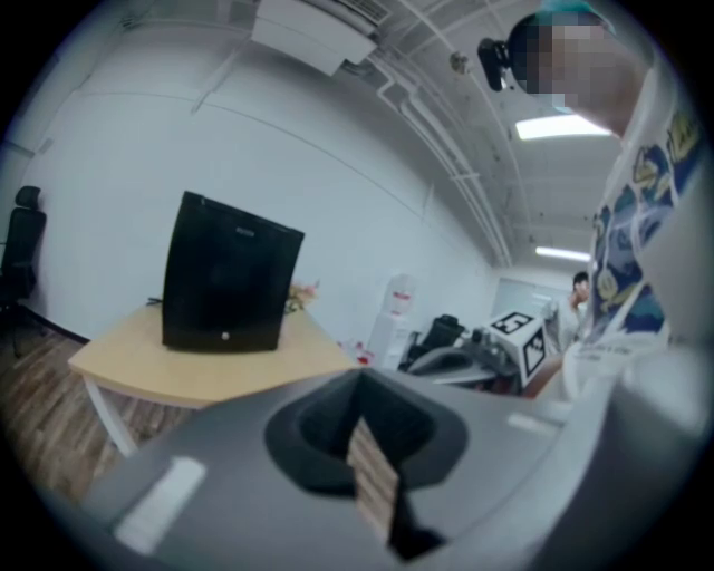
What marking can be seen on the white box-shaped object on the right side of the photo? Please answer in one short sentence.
It bears black square markers with white patterns inside them.

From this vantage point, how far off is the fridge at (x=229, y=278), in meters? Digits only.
0.43

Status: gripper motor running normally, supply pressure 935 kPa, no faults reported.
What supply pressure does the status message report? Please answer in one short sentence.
The reported supply pressure is 935 kPa.

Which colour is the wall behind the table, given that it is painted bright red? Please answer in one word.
White.

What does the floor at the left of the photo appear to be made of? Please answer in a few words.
Wood or wood-look planks.

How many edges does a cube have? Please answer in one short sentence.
A cube has twelve edges.

